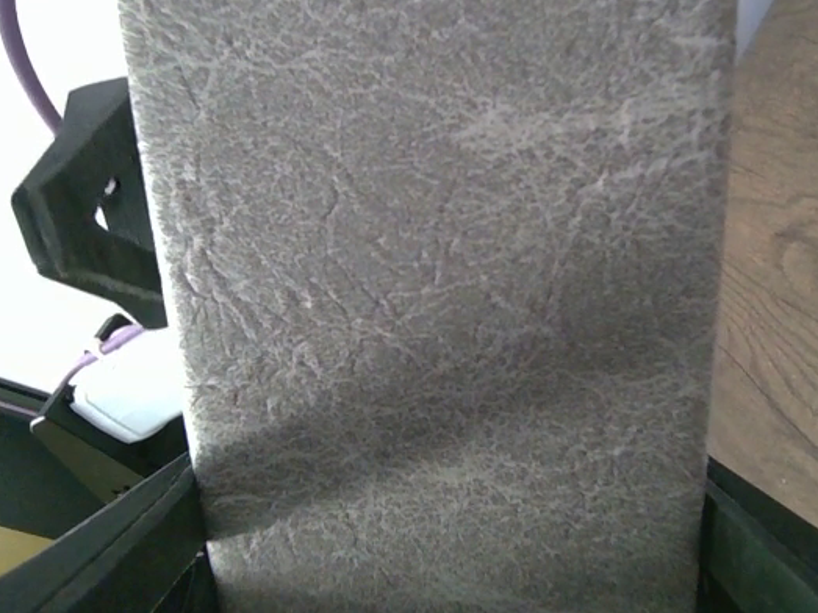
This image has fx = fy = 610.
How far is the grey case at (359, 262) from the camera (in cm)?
7.3
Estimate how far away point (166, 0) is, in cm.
6.5
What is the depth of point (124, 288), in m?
0.116
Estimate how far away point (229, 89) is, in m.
0.068
